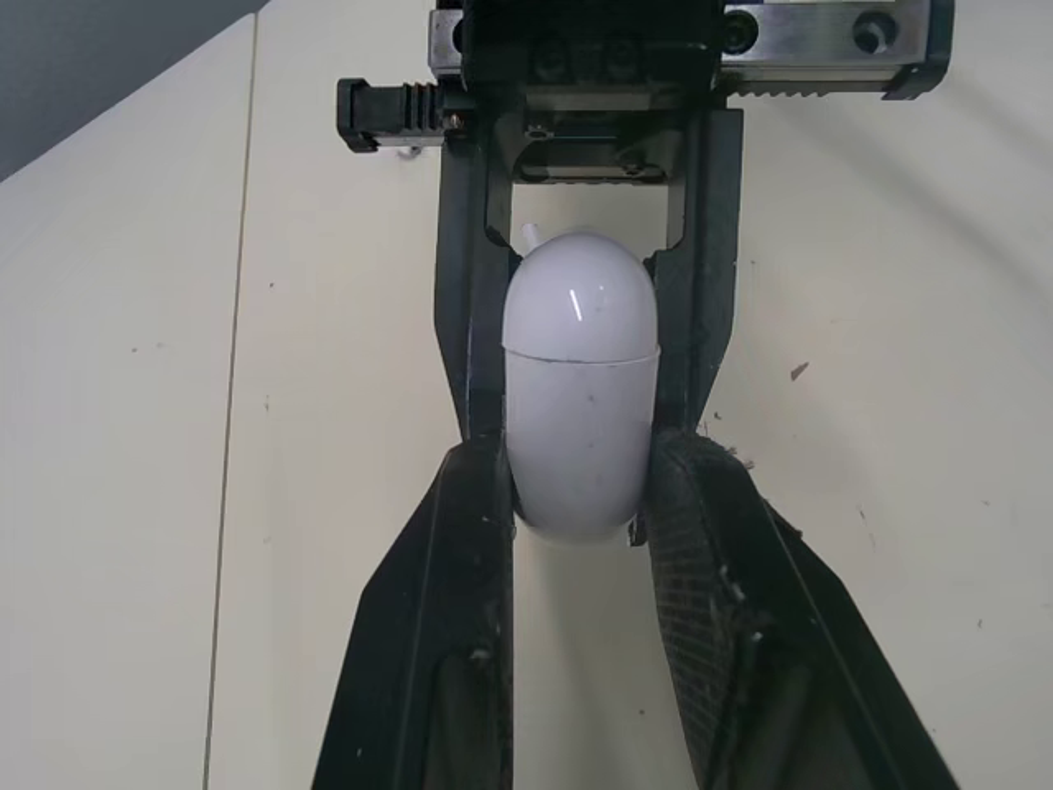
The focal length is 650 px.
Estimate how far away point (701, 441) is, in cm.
8.6
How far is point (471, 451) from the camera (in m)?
0.087
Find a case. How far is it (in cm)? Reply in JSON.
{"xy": [576, 379], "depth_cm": 7.9}
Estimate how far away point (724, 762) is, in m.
0.065
